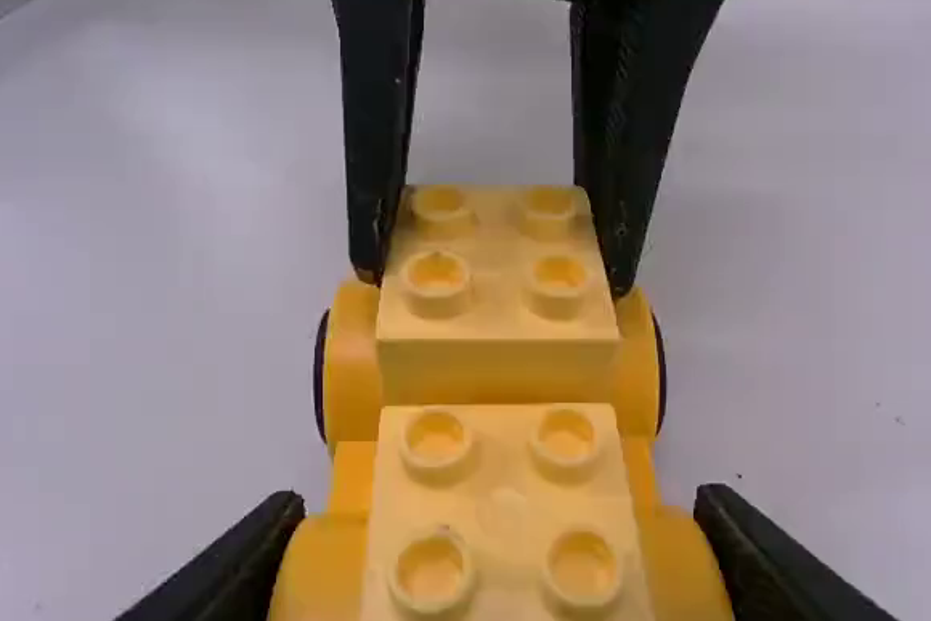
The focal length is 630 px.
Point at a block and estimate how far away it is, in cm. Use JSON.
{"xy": [506, 560], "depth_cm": 7.0}
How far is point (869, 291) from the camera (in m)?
0.16
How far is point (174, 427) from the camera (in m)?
0.13
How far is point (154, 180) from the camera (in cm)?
19.2
